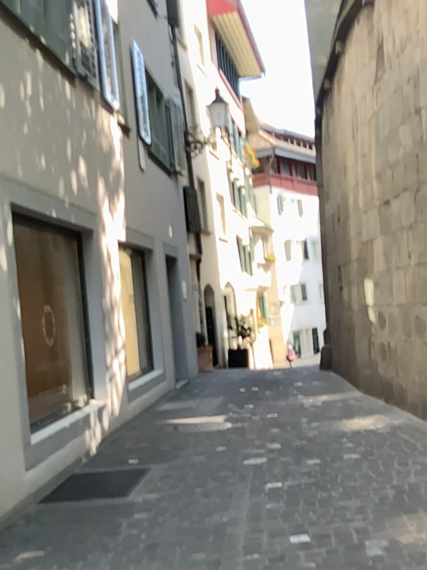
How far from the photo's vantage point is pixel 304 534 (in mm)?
4303

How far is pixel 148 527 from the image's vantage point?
4.74m

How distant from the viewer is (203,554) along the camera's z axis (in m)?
4.15

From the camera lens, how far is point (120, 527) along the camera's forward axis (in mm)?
4790
